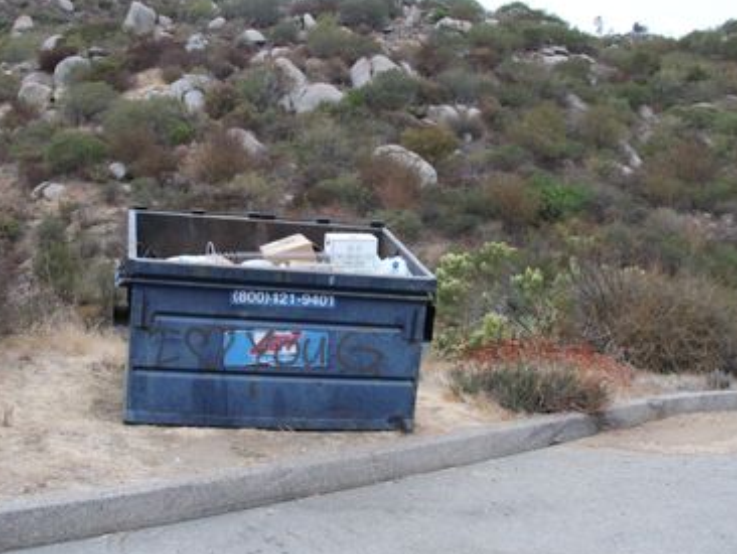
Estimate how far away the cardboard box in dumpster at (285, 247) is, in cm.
650.0
